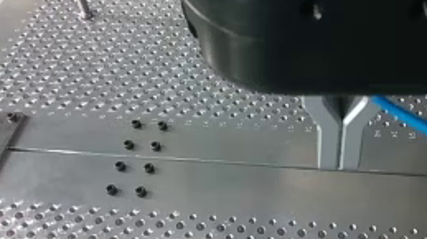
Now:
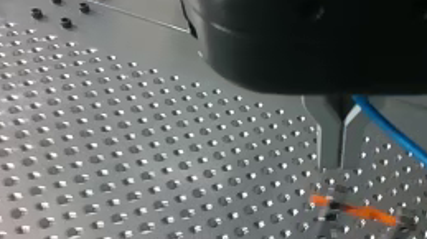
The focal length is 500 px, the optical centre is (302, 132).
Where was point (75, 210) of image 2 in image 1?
out of view
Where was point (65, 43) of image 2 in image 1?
[149, 215]
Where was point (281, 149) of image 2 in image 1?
out of view
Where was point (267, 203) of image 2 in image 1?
out of view
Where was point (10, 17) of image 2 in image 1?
[90, 201]
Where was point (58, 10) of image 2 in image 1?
[127, 179]
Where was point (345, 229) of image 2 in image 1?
out of view
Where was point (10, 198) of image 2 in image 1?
out of view
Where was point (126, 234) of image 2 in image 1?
out of view
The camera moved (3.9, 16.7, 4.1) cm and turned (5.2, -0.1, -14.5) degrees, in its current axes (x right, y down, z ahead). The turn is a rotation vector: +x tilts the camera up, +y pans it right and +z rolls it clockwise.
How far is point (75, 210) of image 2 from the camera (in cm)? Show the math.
Same point in image 1: out of view, so can't triangulate
Depth by eye: about 33.8 cm
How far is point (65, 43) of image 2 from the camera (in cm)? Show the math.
Same point in image 1: (149, 215)
Lens distortion: small
Corrected for the turn = (149, 215) rotated by (-5.2, 0.1, 14.5) degrees = (126, 220)
Disparity in y = 220 - 43 = 177 px
Pixels from centre = 220 - 132 = 88 px
Depth = (focal length * move down - pixels from centre * move ahead) / disparity = (500 * 16.7 - 88 * 4.1) / 177 = (8350 - 360.8) / 177 = 7989.2 / 177 = 45.1 cm
